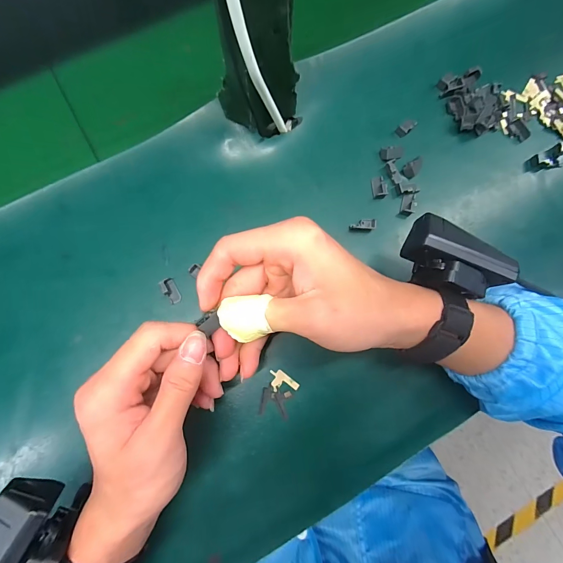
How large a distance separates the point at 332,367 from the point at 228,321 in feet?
0.40

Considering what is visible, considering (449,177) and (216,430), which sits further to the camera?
(449,177)

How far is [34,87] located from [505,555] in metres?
1.45

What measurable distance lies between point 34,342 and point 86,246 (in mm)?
90

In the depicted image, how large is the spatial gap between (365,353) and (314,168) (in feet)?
0.58

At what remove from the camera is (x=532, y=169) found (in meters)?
0.31

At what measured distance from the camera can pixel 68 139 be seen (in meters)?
0.31

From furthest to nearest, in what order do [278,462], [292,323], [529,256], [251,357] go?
[529,256], [278,462], [251,357], [292,323]

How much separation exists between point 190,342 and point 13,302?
0.604 feet

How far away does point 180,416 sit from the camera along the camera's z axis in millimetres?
182

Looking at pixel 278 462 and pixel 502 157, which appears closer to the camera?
pixel 278 462

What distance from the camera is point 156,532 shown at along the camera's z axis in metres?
0.24

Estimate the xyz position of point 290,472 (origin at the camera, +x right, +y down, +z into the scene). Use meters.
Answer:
(0.007, 0.156, 0.257)

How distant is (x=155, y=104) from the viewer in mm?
328

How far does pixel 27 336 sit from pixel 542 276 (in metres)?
0.46

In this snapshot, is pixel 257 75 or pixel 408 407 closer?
pixel 257 75

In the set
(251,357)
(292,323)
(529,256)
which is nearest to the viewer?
(292,323)

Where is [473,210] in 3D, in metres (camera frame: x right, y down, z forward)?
(0.183, -0.068, 0.301)

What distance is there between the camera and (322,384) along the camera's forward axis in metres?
0.27

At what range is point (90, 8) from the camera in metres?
0.48

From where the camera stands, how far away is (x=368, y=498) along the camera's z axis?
0.40 m

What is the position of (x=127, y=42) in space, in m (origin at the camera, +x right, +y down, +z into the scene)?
(-0.158, -0.246, 0.324)

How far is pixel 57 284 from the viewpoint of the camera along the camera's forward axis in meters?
0.27
